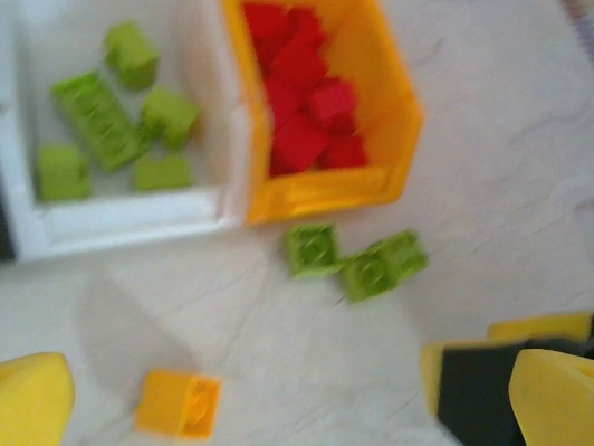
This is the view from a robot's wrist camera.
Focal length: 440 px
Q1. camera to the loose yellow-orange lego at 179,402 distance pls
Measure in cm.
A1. 22.6 cm, roughly.

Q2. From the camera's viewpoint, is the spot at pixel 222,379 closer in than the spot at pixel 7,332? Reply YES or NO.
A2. NO

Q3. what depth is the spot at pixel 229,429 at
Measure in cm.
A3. Depth: 25.8 cm.

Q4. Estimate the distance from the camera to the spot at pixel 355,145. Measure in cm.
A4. I'd say 33.0 cm.

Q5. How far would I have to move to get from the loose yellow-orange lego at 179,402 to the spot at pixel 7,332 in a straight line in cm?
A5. Roughly 10.0 cm.

